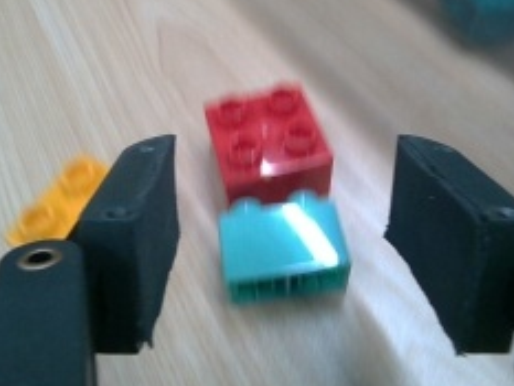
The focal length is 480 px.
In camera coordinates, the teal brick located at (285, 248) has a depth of 12.1 centimeters.
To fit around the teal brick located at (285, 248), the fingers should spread 3.1 centimeters.
